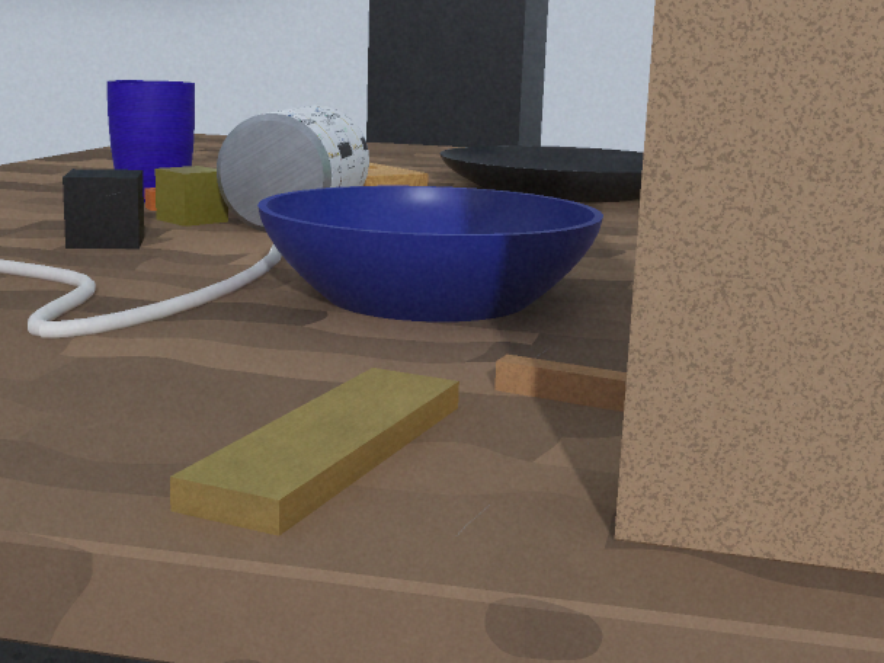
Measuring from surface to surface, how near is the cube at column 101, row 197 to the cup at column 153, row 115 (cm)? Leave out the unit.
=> 14
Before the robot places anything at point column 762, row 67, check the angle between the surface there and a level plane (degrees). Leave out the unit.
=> 90
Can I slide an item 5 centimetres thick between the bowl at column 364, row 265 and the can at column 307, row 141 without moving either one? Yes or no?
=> Yes.
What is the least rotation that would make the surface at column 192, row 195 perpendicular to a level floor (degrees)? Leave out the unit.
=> 0
